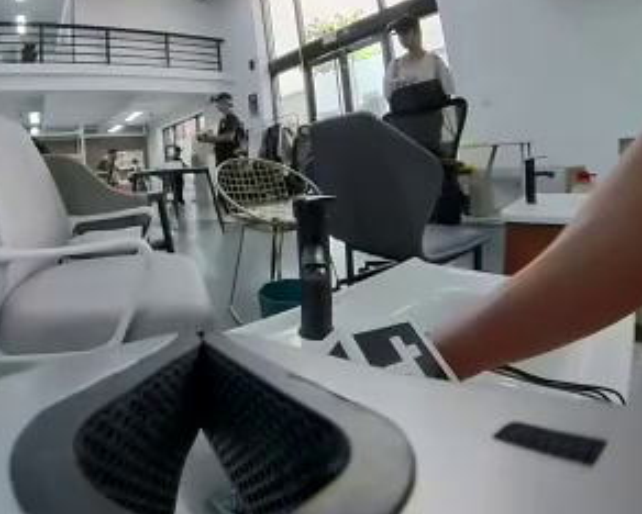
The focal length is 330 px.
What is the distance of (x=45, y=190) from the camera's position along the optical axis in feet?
2.171

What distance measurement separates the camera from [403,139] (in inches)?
32.35

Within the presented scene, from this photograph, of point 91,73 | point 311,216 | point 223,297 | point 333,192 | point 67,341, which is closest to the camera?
point 311,216

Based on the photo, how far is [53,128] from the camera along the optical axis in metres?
4.802

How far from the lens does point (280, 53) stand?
5.257m

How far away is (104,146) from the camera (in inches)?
199.59

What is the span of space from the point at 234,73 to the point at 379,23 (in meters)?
3.143

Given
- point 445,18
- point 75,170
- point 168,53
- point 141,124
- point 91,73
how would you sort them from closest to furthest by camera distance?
point 75,170 < point 445,18 < point 91,73 < point 168,53 < point 141,124

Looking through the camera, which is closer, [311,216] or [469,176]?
[311,216]

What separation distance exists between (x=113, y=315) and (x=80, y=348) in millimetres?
89

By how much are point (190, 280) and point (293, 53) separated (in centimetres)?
547.0

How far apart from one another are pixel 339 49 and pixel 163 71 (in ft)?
10.484

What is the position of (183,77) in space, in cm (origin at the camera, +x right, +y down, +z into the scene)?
(-240.7, -333.3, 520.9)

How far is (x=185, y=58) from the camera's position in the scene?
5233mm

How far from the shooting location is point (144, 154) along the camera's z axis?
558.0 centimetres

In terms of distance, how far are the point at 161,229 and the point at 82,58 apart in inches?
211.11

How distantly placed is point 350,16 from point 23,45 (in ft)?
17.959

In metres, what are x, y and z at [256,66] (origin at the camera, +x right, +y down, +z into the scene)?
(-0.991, -3.406, 5.319)

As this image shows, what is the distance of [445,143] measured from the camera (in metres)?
1.749

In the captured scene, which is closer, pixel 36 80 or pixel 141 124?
pixel 36 80

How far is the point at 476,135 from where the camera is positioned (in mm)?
3433

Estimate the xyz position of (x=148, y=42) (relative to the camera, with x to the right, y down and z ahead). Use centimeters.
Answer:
(-291.5, -387.2, 458.9)

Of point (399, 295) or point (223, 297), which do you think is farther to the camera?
point (223, 297)
